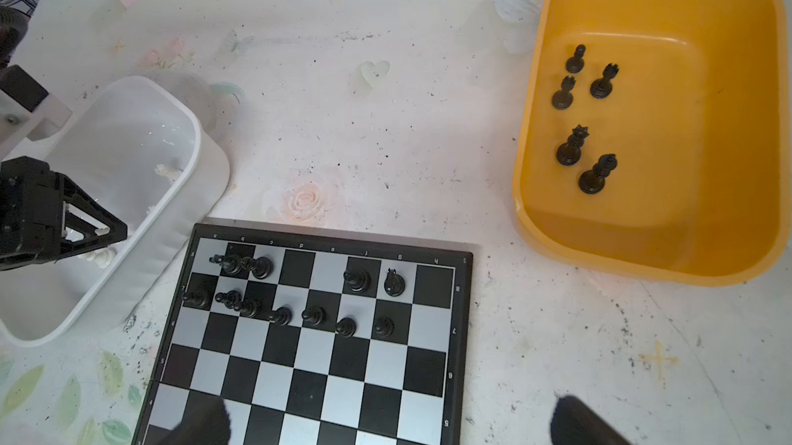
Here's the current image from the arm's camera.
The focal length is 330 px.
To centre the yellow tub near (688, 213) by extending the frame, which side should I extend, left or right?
right

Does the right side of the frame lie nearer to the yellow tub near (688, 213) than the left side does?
yes

